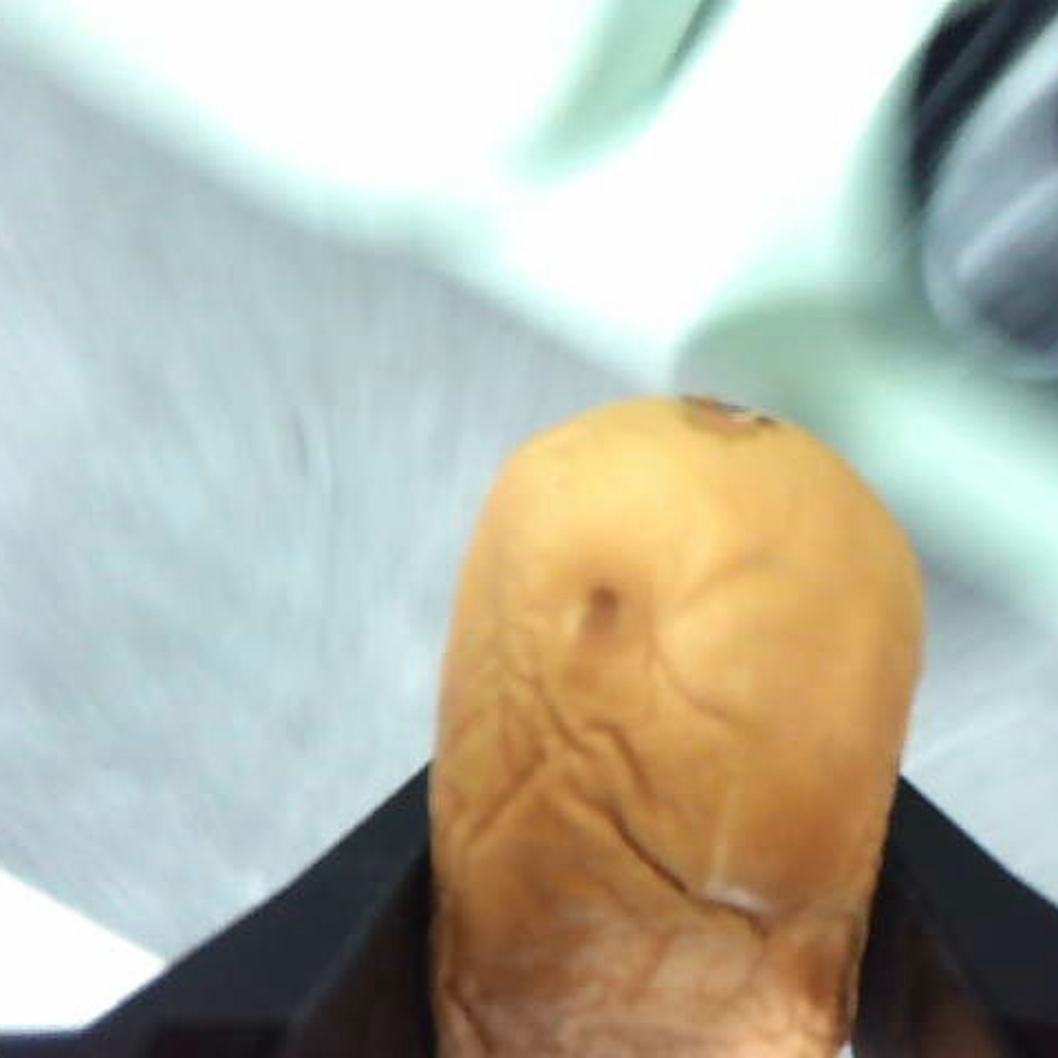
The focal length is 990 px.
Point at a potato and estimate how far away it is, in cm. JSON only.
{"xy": [666, 752], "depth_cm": 8.4}
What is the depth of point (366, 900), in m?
0.082
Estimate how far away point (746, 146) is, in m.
0.122
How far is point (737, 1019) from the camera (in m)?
0.088
